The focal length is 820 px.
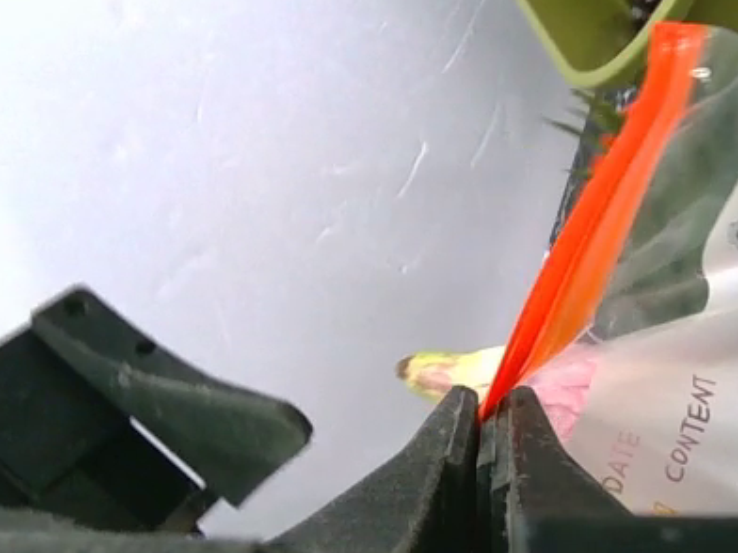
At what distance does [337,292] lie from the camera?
0.801 m

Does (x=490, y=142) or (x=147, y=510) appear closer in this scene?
(x=147, y=510)

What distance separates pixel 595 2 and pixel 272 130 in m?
0.307

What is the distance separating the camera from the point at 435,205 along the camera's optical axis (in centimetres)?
80.4

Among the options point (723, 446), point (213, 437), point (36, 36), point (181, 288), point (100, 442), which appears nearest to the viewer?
point (723, 446)

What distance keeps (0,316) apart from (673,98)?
2.261ft

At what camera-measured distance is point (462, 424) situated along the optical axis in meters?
0.125

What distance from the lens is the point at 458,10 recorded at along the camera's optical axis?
77.5cm

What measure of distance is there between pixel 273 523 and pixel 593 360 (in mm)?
743

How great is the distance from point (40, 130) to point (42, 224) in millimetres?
77

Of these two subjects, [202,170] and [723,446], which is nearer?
[723,446]

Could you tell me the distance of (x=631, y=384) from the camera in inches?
5.32

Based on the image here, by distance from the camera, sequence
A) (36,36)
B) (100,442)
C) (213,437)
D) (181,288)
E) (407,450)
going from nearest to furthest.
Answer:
(407,450), (213,437), (100,442), (36,36), (181,288)

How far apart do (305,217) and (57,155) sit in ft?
0.678

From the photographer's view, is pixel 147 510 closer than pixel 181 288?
Yes

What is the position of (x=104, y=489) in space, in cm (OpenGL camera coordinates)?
(-9.3, -7.7, -31.3)

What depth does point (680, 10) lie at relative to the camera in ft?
1.177

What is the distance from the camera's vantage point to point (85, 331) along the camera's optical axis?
311mm

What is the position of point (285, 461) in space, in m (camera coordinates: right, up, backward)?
(-0.026, -0.060, -0.273)

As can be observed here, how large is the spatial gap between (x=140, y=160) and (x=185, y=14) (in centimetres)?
12.9

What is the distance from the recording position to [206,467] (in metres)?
0.304

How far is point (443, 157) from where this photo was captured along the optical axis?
0.797 meters

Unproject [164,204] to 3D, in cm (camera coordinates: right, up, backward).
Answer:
(-17.2, 6.2, -75.8)
